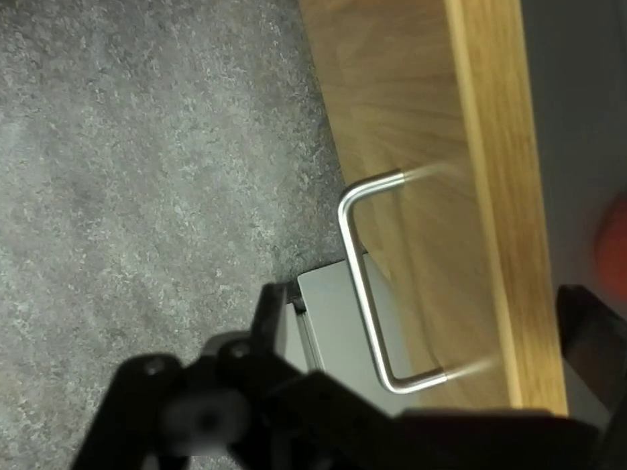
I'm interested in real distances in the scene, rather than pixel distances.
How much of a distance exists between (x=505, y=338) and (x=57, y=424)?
3.885 feet

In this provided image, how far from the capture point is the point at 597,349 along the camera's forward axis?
13.1cm

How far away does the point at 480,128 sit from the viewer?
123mm

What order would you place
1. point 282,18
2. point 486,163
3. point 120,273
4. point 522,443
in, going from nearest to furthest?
point 522,443 → point 486,163 → point 282,18 → point 120,273

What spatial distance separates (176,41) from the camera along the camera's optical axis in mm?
881

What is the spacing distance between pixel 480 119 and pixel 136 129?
0.893 metres

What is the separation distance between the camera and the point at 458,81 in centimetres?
12.2

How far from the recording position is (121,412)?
9.5cm

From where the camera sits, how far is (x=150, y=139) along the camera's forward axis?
926 mm

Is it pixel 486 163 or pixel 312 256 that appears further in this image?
pixel 312 256

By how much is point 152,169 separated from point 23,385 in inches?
21.40

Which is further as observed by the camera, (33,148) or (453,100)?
(33,148)

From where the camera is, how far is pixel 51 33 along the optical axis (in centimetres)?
85.7

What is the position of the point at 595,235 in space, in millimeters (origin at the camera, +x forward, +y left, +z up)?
(241, -139, 0)

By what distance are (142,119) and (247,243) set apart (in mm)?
308

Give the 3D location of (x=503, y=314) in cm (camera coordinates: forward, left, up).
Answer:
(14.0, -5.5, -2.3)

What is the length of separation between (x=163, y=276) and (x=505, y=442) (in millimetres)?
982

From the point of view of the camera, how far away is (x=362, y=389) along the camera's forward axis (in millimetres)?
625

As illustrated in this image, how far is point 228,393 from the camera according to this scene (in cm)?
11.1

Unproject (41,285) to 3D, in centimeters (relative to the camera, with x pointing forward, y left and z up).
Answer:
(98.5, 53.9, -10.0)

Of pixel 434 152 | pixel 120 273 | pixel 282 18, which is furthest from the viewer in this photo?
pixel 120 273

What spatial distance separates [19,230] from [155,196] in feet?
0.867

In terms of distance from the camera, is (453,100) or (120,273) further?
(120,273)
